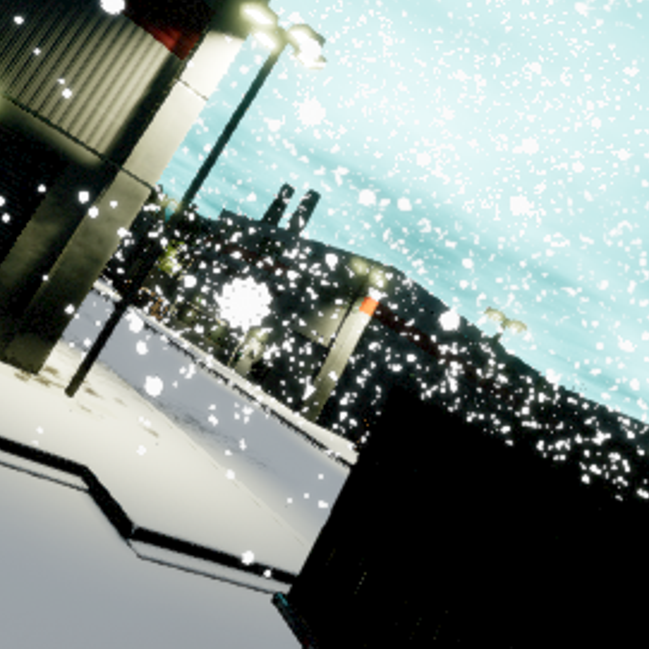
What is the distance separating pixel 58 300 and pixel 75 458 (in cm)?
548

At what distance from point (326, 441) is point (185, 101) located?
2660 centimetres

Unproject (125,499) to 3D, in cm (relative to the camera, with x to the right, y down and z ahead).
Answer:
(-307, 256, 1274)

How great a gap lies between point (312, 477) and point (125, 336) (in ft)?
54.8

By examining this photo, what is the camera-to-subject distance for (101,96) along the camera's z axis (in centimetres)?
1689

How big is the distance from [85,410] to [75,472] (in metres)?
4.19

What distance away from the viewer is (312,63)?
1873 cm

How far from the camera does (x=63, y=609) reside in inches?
349

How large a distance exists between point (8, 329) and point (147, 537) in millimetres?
7574

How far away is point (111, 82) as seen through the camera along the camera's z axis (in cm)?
1691

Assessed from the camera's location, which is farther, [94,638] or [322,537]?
[94,638]

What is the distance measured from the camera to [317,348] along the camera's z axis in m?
52.5

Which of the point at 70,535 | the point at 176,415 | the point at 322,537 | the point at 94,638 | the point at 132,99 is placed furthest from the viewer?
the point at 176,415

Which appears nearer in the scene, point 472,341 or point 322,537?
point 322,537

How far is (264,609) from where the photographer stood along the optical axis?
12379 millimetres

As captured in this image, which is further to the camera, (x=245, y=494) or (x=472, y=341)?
(x=472, y=341)

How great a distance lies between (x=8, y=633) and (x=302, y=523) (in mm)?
12503

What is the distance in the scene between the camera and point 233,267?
198ft

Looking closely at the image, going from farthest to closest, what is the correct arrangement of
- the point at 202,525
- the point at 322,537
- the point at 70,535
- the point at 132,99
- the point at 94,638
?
the point at 132,99 → the point at 202,525 → the point at 70,535 → the point at 94,638 → the point at 322,537

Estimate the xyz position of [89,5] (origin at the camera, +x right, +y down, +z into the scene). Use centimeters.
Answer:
(-523, -705, 1609)

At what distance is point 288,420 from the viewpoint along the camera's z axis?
4160cm

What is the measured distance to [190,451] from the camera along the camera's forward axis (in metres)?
19.3

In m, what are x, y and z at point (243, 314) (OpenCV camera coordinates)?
(-0.22, -0.04, 2.06)
